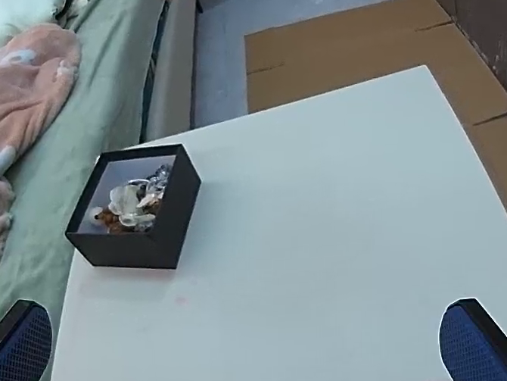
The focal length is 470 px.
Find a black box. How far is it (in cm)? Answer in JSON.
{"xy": [158, 246], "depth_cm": 41.4}
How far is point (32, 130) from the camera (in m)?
0.68
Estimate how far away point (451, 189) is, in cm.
39.5
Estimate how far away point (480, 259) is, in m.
0.34
